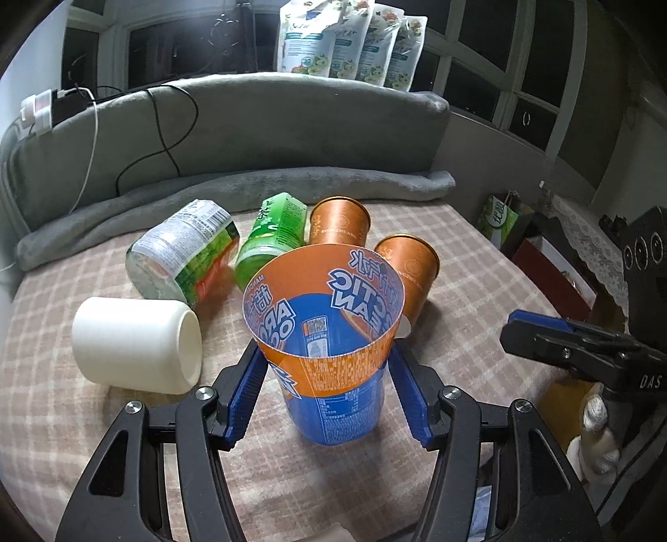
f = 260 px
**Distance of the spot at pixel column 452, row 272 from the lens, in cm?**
Roughly 32.1 cm

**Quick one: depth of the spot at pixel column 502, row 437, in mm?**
Roughly 59 mm

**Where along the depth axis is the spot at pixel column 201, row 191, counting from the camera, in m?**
Roughly 0.310 m

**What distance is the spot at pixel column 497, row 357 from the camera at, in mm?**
Roughly 228 mm

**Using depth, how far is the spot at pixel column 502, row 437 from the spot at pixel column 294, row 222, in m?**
Roughly 0.247 m

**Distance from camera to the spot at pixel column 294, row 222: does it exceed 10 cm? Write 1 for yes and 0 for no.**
1

